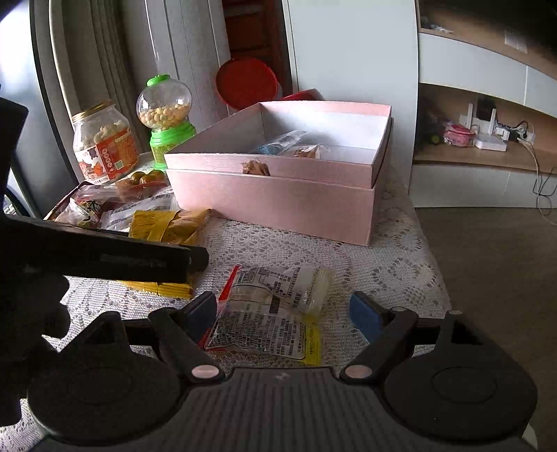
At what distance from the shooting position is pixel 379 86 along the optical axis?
742 millimetres

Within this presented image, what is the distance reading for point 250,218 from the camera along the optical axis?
0.751 ft

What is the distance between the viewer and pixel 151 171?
0.326 metres

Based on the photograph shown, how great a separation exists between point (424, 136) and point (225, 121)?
1038mm

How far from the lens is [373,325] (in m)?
0.097

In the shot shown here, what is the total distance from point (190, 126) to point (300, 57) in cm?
59.0

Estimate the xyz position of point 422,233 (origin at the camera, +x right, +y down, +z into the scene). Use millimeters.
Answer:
(120, -1, 201)

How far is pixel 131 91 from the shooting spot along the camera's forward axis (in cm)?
61.9

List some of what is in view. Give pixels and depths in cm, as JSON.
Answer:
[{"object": "pink box", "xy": [279, 205], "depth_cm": 20.4}]

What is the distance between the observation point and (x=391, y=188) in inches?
10.05

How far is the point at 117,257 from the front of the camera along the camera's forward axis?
4.23 inches

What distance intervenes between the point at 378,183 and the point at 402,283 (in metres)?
0.073

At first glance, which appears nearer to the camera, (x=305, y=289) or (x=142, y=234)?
(x=305, y=289)

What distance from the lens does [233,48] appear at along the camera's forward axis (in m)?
0.928

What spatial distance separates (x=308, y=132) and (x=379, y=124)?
0.096 meters

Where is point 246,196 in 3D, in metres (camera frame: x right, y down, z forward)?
(-0.031, -0.032, 0.214)

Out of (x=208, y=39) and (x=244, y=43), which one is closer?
(x=208, y=39)

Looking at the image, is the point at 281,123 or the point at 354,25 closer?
the point at 281,123
